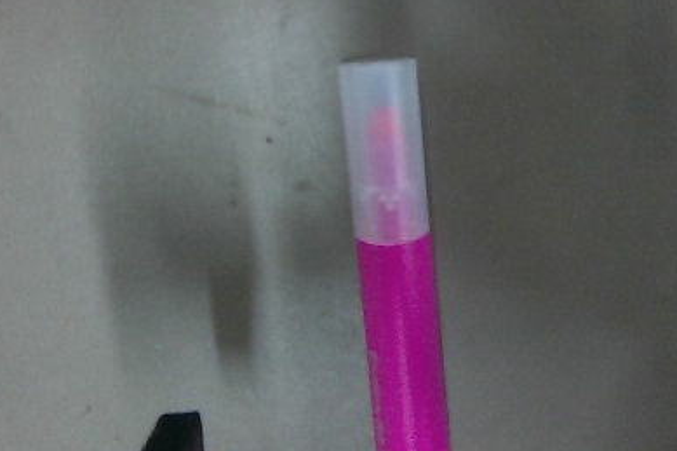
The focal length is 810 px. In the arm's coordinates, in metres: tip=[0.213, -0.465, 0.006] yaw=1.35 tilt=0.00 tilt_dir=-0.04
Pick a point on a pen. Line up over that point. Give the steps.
Pen: at (406, 361)
Going straight down, the gripper lands at: (440, 398)
Gap right in the picture ≈ -0.007 m
Gap up in the picture ≈ 0.010 m
Picture right, in the arm's axes = (cos(yaw), sin(yaw)) = (cos(1.35), sin(1.35)) = (0.219, 0.976)
Picture up, in the arm's axes = (-sin(yaw), cos(yaw)) = (-0.976, 0.219)
Move = gap right × picture right + gap up × picture up = -0.007 × (0.219, 0.976) + 0.010 × (-0.976, 0.219) = (-0.011, -0.005) m
Target = tip + move = (0.213, -0.465) + (-0.011, -0.005) = (0.202, -0.470) m
Distance to move = √((-0.011)² + (-0.005)²) = 0.012 m
Lined up to begin with (within 0.02 m)? 0.012 < 0.02, so yes
